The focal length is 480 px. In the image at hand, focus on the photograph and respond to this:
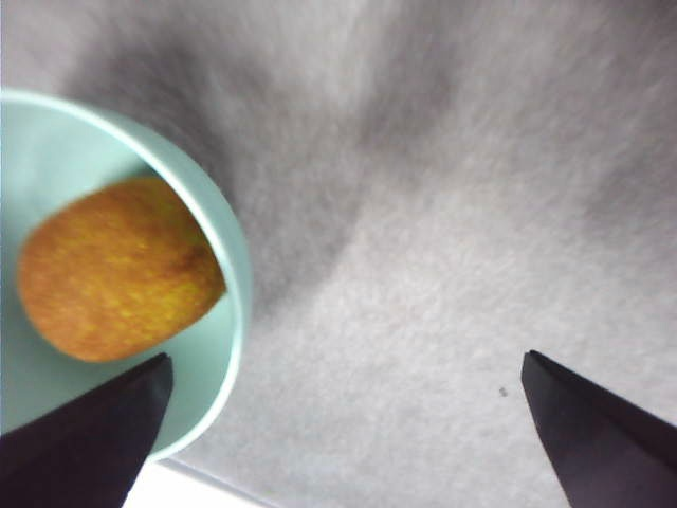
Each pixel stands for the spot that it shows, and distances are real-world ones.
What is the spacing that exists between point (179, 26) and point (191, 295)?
92 millimetres

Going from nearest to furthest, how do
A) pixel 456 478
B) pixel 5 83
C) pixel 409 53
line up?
pixel 409 53 < pixel 5 83 < pixel 456 478

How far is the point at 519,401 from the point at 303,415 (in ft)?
0.30

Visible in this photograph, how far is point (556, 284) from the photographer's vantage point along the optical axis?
175 millimetres

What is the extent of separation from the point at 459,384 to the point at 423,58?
12.5cm

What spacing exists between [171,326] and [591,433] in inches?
4.87

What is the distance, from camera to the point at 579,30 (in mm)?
149

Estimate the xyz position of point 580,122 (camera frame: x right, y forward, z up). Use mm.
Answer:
(76, 157, 43)

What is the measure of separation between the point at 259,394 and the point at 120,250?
9.3 centimetres

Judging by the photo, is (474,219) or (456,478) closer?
(474,219)

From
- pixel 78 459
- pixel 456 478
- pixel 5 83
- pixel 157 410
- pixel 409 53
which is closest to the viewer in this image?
pixel 78 459

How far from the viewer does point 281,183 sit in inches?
6.97

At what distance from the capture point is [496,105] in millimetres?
159

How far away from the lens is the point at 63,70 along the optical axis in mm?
175

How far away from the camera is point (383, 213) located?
0.17 meters

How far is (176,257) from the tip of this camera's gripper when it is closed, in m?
0.07

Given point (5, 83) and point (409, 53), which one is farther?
point (5, 83)

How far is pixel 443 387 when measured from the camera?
0.20m

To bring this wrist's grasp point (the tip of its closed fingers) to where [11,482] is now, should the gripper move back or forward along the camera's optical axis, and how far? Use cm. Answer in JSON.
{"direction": "back", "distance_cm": 5.2}

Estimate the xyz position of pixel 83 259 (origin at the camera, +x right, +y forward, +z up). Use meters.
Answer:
(-0.082, 0.149, -0.002)

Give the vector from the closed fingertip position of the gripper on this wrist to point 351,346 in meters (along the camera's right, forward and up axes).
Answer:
(0.001, 0.072, -0.009)

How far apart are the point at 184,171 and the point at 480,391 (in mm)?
140

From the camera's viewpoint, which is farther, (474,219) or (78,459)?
(474,219)

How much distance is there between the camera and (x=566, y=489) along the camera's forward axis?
0.341 feet

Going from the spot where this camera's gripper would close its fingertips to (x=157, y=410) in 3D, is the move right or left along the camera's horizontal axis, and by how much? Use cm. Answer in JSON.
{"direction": "left", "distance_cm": 4.6}

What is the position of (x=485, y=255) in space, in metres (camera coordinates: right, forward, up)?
(0.051, 0.175, -0.001)

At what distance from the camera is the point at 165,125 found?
0.579 ft
